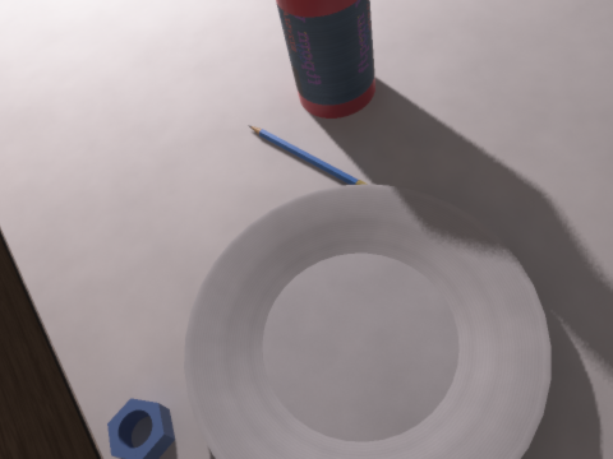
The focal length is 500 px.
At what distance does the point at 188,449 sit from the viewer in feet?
0.949

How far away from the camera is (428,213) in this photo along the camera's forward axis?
32.7 centimetres

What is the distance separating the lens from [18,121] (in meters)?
0.481

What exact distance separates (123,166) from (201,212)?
0.314 ft

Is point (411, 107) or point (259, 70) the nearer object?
point (411, 107)

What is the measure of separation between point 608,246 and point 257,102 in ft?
0.944

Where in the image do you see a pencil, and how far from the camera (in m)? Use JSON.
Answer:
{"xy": [308, 157], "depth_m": 0.384}

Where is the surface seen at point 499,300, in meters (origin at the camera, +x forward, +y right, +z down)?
(0.292, 0.111, 0.041)

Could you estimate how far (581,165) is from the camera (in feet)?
1.142

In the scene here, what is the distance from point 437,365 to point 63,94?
0.434 metres

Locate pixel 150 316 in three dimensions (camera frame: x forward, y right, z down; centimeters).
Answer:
(34.1, -10.8, 6.0)

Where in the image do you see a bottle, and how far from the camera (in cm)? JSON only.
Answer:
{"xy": [330, 54], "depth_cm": 35.7}

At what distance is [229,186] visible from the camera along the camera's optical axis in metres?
0.391

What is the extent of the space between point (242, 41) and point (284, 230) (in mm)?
241

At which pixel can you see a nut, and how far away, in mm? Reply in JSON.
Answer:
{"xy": [127, 427], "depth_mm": 294}

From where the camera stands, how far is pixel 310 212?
13.53 inches

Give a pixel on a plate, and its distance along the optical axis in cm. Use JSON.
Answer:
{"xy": [367, 334], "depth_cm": 30.5}

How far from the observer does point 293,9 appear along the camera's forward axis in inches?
13.12

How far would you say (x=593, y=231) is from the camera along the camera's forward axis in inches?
12.63
